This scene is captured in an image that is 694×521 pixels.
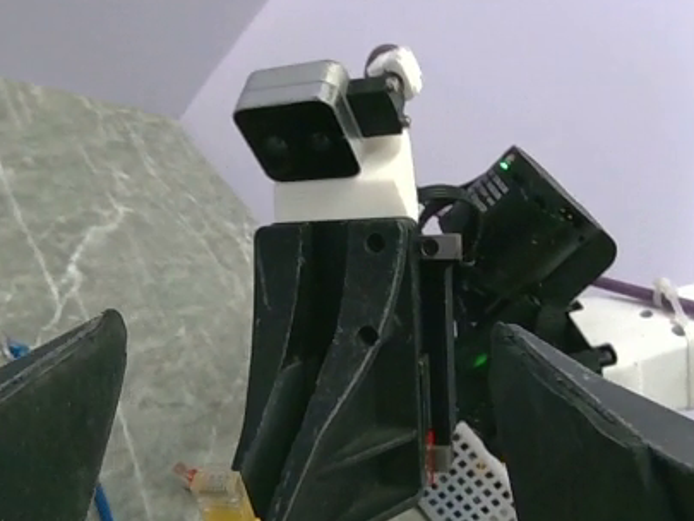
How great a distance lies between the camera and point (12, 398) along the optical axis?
9.6cm

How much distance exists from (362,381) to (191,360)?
0.376m

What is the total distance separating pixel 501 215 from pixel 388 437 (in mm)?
124

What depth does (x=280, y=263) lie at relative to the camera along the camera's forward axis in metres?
0.244

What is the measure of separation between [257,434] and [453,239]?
0.317 feet

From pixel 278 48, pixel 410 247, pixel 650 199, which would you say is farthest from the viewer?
pixel 278 48

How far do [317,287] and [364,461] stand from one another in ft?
0.216

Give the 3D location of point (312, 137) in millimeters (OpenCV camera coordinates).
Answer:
(-13, -45, 248)

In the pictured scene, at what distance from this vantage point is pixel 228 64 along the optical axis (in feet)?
3.057

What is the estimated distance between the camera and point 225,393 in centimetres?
56.1

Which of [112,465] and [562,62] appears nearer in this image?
[112,465]

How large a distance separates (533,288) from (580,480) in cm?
22.4

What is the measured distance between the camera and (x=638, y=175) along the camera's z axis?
0.737 metres

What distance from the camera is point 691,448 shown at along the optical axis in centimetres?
8.1

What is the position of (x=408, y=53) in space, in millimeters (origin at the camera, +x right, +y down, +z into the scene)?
(24, -81, 262)

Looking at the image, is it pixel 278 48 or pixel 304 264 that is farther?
pixel 278 48

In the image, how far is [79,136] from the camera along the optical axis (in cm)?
71.0

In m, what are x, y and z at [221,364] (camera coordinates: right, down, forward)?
(-0.110, 0.091, 0.588)

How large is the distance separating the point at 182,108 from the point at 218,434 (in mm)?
577

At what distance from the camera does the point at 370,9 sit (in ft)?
2.770

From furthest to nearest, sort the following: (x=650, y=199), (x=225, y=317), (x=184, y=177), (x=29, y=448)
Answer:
(x=184, y=177), (x=650, y=199), (x=225, y=317), (x=29, y=448)

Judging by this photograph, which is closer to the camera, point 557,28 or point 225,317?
point 225,317

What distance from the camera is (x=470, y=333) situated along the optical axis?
32.6 centimetres
